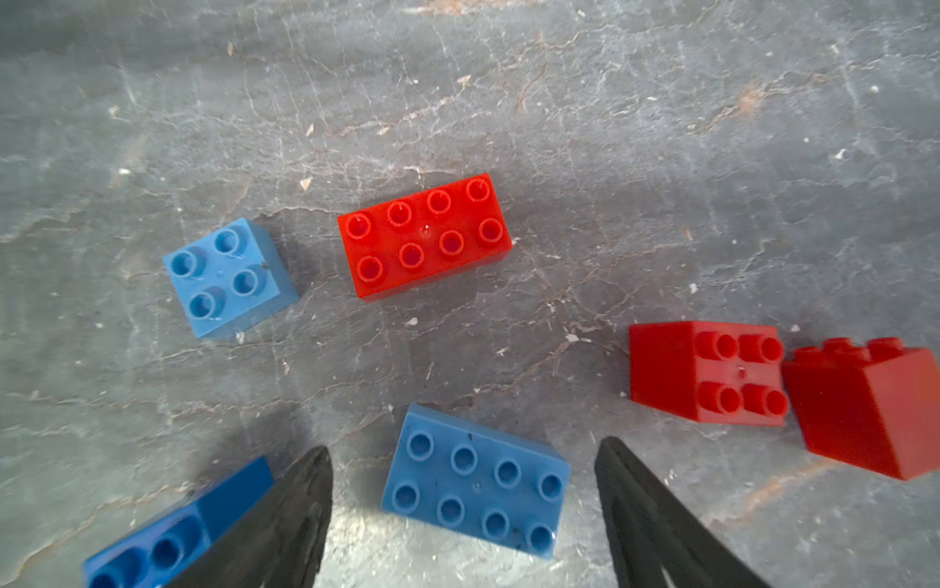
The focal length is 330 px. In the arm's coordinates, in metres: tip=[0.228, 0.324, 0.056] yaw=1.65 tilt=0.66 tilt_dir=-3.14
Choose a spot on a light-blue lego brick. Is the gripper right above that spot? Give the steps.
Light-blue lego brick: at (475, 480)
Going straight down, the gripper lands at: (461, 451)
Offset right in the picture: about 0.005 m
Offset up in the picture: about -0.010 m
Picture right, in the arm's axes = (cos(yaw), sin(yaw)) = (cos(1.65), sin(1.65)) = (-0.079, 0.997)
Picture up, in the arm's axes = (-sin(yaw), cos(yaw)) = (-0.997, -0.079)
Move = offset right * picture right + offset up * picture up = 0.005 * (-0.079, 0.997) + (-0.010) * (-0.997, -0.079) = (0.010, 0.006) m
Goal = tip + move = (0.228, 0.324) + (0.010, 0.006) = (0.238, 0.330) m
Length of the move = sqrt(0.010^2 + 0.006^2) = 0.012 m
Lined up (within 0.02 m)? 0.012 < 0.02, so yes
